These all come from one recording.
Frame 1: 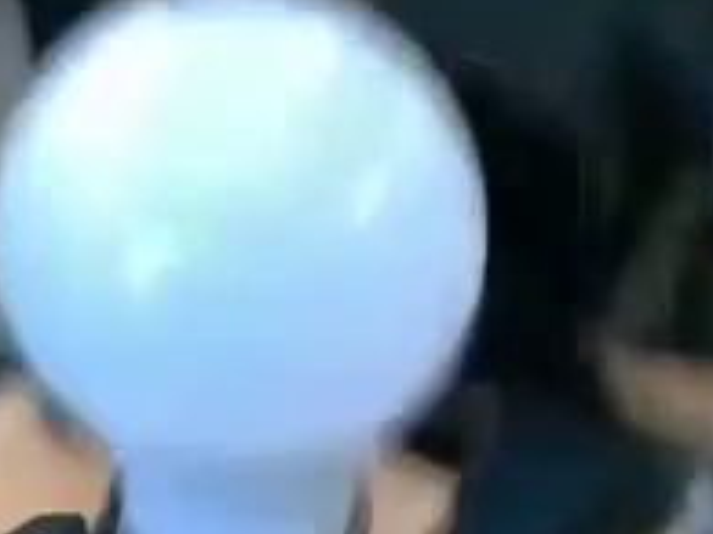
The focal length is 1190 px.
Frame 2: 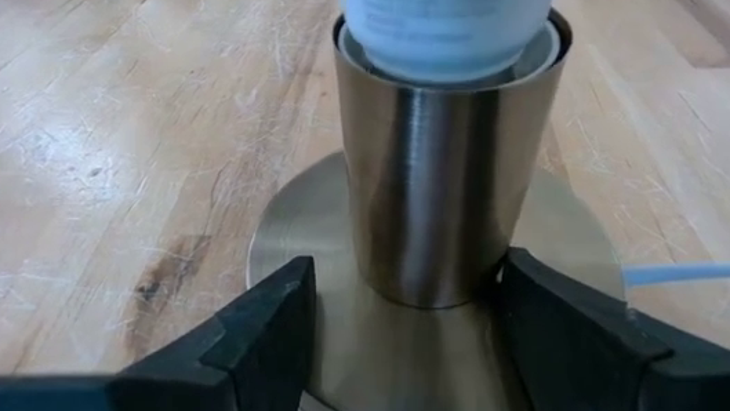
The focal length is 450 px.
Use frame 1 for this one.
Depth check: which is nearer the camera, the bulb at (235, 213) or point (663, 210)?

bulb at (235, 213)

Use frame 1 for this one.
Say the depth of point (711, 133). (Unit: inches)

7.9

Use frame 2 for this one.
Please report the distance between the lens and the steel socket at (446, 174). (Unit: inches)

3.2

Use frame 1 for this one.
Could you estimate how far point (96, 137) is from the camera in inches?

5.3

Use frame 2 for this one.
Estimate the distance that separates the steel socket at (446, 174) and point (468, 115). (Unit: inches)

0.5

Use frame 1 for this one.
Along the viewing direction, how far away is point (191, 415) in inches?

5.5

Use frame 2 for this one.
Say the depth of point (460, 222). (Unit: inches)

3.5

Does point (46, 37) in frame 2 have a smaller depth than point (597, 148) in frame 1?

Nope

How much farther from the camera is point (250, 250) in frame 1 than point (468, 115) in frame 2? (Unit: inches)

2.5

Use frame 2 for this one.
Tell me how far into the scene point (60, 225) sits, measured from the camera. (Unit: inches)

5.6

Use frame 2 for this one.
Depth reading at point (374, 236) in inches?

3.9

